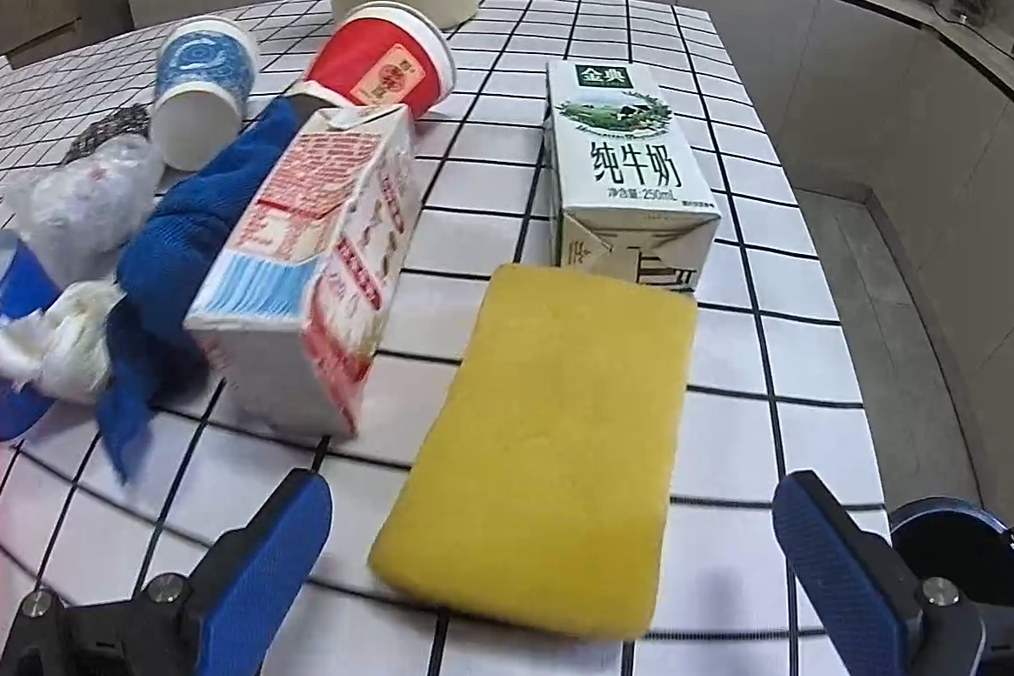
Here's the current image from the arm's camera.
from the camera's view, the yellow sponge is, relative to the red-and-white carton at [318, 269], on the right.
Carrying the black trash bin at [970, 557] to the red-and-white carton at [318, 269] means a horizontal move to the left in the frame.
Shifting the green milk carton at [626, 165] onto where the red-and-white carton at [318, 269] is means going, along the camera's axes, 9 centimetres to the left, 4 centimetres down and 5 centimetres back.
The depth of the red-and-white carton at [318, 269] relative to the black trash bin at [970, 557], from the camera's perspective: closer.
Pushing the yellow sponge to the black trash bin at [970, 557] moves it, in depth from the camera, farther
